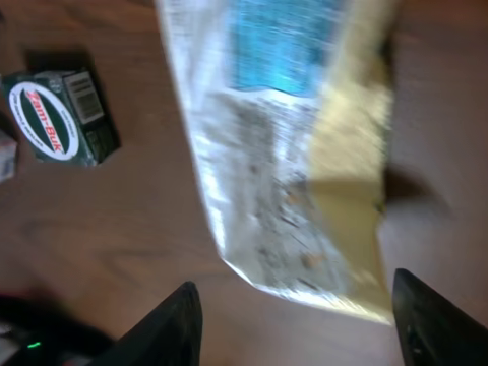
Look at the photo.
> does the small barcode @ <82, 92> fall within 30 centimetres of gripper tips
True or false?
true
